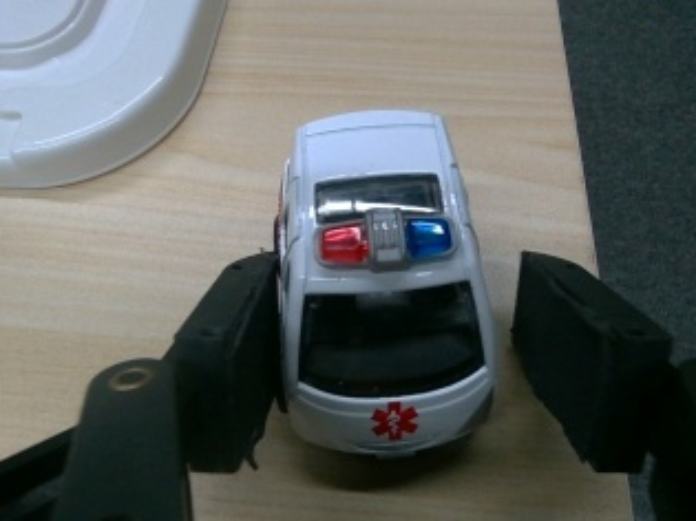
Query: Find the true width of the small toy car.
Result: 3.2 cm
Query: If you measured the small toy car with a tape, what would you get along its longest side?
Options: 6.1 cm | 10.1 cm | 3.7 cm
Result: 6.1 cm
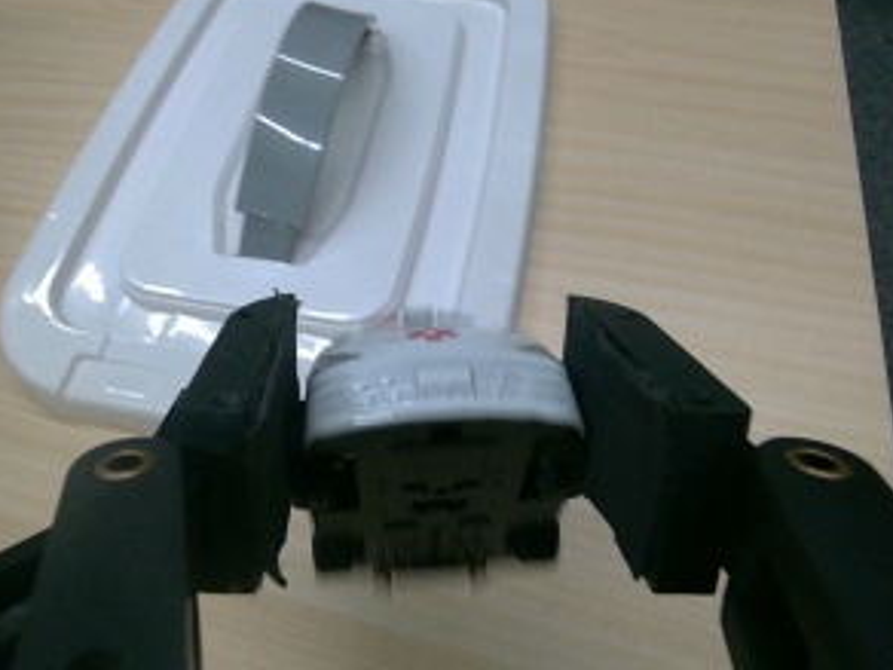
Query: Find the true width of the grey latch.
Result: 2.5 cm
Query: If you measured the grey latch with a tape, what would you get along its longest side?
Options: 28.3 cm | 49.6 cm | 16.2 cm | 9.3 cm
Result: 9.3 cm
